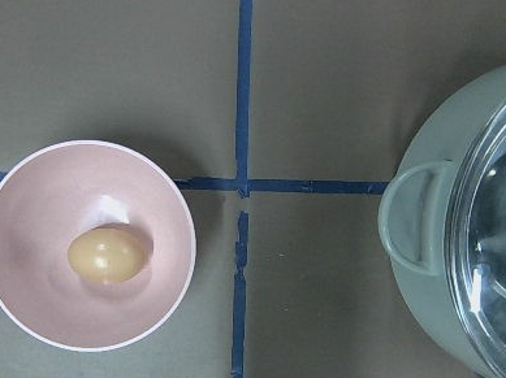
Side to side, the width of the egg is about 4.2 cm.
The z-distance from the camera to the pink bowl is 46.9 cm.
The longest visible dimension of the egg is 5.9 cm.
